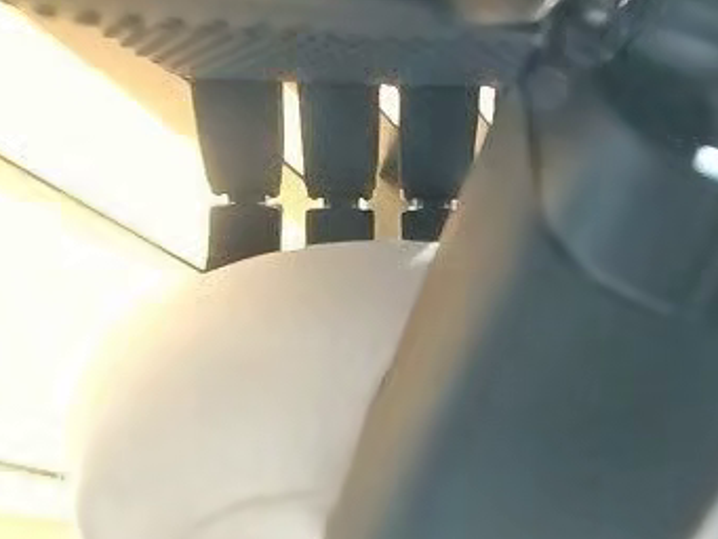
Between the spot at (308, 312) and the spot at (350, 104), the one lying at greater depth is the spot at (350, 104).
The camera is separated from the spot at (306, 283) by 99 mm.
From where the picture was taken, the spot at (251, 464) is about 100 mm away.
Of the spot at (603, 485) and the spot at (148, 241), the camera is closer to the spot at (603, 485).
The distance from the camera to the spot at (575, 361) is 58 mm.
The distance of the spot at (251, 464) from the spot at (350, 104) is about 64 mm.
